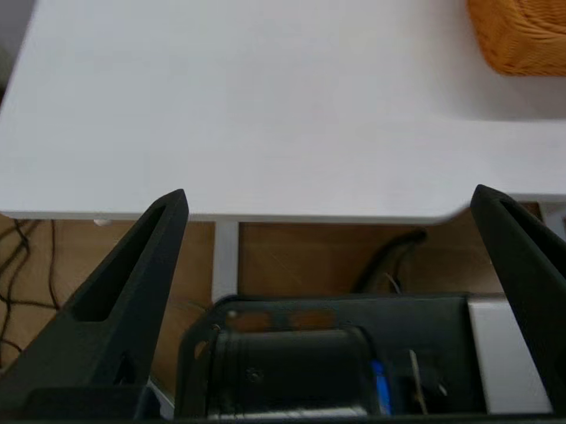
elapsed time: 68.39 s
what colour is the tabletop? the tabletop is white.
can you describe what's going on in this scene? the camera is looking down past a gripper at a pale table with part of a woven item in the top corner. below the table edge there's a brown floor with some dark cables, and a dark open container holding a few things.
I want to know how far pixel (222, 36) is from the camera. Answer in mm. 396 mm
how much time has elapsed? 68.39 seconds have elapsed.
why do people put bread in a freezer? freezing bread keeps it from going stale or mouldy for much longer.
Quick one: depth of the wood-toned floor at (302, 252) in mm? 1002 mm
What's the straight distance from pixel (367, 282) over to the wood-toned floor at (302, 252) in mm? 186 mm
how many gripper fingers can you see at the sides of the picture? two fingers
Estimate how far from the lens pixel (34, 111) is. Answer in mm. 352 mm
